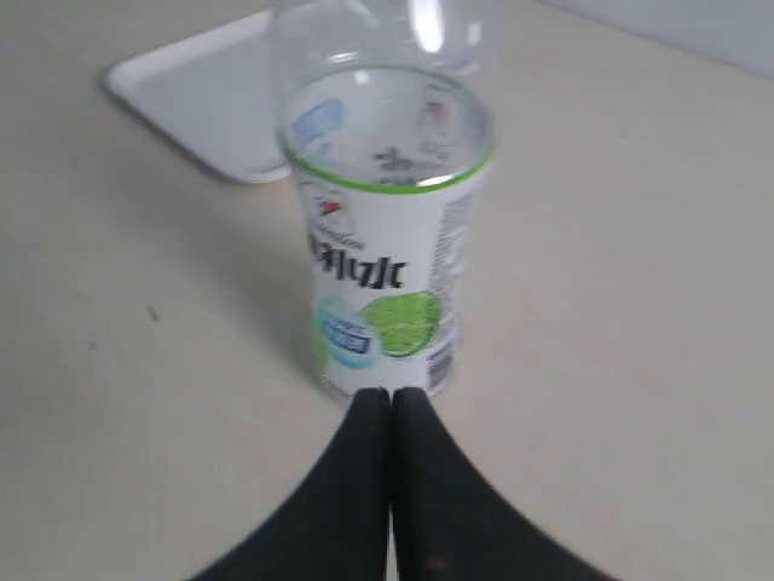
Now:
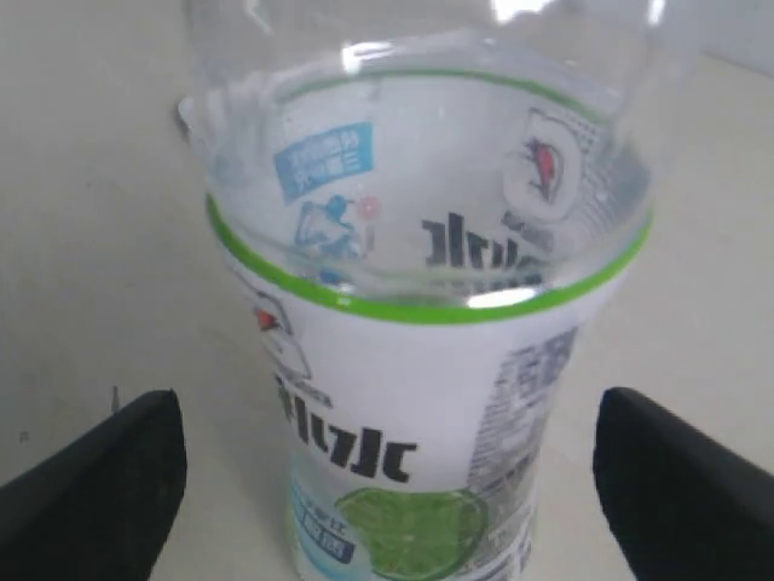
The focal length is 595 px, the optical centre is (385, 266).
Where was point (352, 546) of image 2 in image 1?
[369, 339]
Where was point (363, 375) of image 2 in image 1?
[382, 226]
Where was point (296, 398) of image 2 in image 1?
[340, 252]
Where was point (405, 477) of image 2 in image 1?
[399, 285]
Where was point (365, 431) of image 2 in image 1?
[380, 259]
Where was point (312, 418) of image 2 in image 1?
[349, 261]
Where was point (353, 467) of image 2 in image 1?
[372, 285]
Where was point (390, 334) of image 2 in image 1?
[397, 201]
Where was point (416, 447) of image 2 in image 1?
[405, 264]
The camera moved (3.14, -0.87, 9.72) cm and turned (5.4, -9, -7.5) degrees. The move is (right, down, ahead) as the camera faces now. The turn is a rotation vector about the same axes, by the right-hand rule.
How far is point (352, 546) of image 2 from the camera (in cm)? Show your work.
Match in image 1: (369, 339)
Lens distortion: small
Corrected for the turn = (369, 339) rotated by (-5.4, 9, 7.5) degrees = (450, 401)
Disparity in y = 401 - 546 = -145 px
Pixels from centre = 401 - 266 = 135 px
Depth = (focal length × move down - pixels from centre × move ahead) / disparity = (595 × (-0.87) - 135 × 9.72) / (-145) = (-517.65 - 1312.2) / (-145) = -1829.85 / (-145) = 12.6 cm
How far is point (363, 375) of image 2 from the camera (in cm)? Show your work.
Match in image 1: (382, 226)
Lens distortion: small
Corrected for the turn = (382, 226) rotated by (-5.4, 9, 7.5) degrees = (478, 288)
Disparity in x = 478 - 363 = 115 px
Pixels from centre = 478 - 385 = 93 px
Depth = (focal length × move right - pixels from centre × move ahead) / disparity = (595 × 3.14 - 93 × 9.72) / 115 = (1868.3 - 903.96) / 115 = 964.34 / 115 = 8.4 cm
